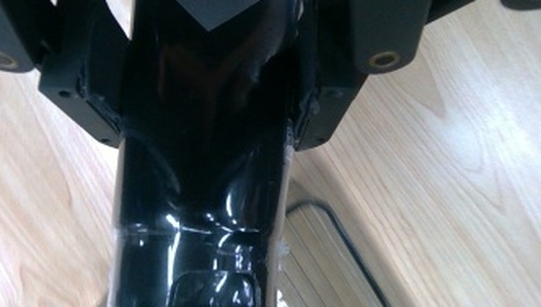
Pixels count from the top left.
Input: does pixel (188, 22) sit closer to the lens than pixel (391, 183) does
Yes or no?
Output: yes
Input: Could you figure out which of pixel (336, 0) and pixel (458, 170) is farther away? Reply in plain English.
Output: Pixel (458, 170) is deeper.
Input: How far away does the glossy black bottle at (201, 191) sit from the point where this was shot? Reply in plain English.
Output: Around 7.1 centimeters.
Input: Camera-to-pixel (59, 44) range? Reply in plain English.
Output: 6.6 centimeters.
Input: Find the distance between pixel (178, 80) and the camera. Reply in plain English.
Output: I'd say 7.3 centimeters.
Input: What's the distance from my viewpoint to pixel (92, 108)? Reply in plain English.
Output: Around 7.2 centimeters.
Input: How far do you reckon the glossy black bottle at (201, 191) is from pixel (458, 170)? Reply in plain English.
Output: About 21.2 centimeters.
